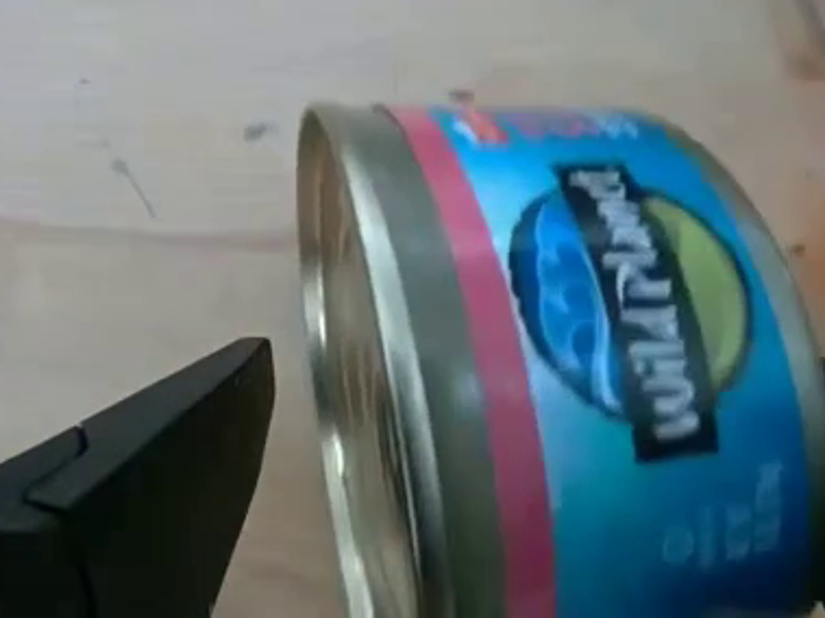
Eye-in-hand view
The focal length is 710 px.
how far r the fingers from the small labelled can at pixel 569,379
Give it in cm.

4.4 cm

